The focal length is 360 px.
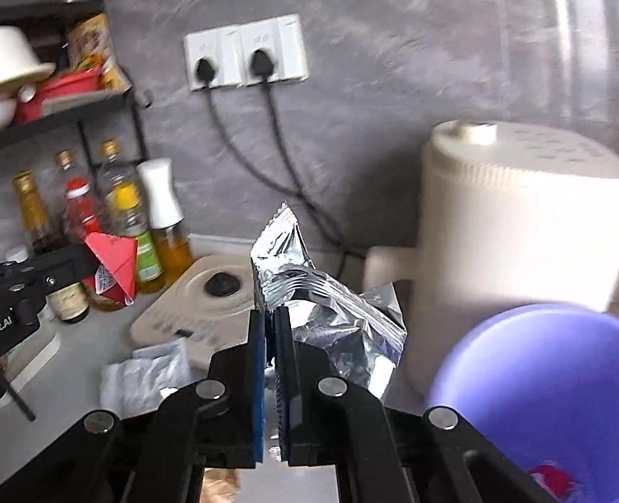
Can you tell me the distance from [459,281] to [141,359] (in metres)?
0.333

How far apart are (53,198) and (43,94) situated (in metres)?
0.261

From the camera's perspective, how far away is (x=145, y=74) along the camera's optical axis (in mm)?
486

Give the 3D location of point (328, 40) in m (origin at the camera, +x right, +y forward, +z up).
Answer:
(0.031, 0.398, 0.263)

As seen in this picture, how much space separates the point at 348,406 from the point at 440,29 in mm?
433

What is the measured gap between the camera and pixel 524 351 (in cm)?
22.8

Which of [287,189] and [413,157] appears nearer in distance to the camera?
[413,157]

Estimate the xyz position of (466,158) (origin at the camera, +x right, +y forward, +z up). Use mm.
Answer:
(114, 236, 64)

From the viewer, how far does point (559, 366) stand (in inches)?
8.91

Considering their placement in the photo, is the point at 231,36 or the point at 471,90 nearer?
the point at 471,90

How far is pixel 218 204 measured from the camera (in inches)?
22.63

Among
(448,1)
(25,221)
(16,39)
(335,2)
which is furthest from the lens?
(25,221)

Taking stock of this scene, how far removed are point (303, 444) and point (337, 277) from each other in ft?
1.582

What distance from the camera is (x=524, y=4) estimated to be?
11.79 inches

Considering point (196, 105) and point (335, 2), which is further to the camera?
point (196, 105)

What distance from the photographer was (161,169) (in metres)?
0.494

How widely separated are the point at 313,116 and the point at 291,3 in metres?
0.156

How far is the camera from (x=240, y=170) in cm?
52.9

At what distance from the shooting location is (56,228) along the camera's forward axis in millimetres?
454

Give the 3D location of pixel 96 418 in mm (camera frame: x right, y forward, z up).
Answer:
(-44, 61, -37)

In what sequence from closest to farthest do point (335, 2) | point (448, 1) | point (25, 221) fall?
point (448, 1), point (335, 2), point (25, 221)

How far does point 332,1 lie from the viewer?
1.209 ft

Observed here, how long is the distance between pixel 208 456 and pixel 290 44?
0.457 metres
